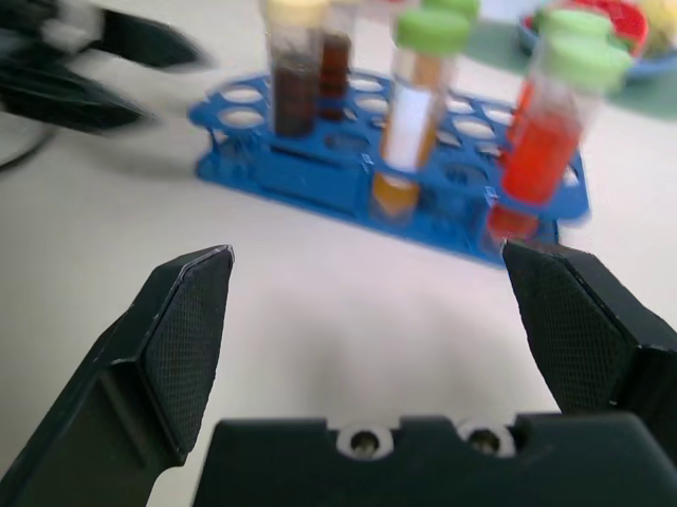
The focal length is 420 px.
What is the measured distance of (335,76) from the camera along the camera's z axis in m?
0.277

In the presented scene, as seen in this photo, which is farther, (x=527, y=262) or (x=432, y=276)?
(x=432, y=276)

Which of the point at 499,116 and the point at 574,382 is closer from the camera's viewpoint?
the point at 574,382

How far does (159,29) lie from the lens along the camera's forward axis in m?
0.254

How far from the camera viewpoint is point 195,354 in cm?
7.8

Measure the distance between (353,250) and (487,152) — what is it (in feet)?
0.344

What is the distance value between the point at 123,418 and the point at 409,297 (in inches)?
6.82

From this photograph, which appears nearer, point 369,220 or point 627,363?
point 627,363

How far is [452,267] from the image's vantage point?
238 millimetres

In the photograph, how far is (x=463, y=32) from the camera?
0.612ft

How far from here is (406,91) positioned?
206mm

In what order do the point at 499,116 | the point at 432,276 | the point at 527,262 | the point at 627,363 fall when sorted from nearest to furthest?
the point at 627,363 < the point at 527,262 < the point at 432,276 < the point at 499,116

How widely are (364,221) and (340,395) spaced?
0.113 m

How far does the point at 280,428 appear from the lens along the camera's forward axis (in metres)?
0.052

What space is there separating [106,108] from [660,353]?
0.253 m

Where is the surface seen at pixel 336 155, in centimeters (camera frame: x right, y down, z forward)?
(0.2, -5.5, 23.7)

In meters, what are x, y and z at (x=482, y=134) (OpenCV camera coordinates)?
(0.106, -0.083, 0.294)

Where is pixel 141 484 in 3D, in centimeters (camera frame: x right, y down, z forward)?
(-3.0, 3.6, 6.4)

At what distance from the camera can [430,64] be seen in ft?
0.638

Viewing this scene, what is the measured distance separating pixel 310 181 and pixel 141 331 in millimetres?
196

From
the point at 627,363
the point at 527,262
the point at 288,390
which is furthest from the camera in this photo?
the point at 288,390

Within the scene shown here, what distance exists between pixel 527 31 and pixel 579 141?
1.205 feet

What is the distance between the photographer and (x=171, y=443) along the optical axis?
68 mm
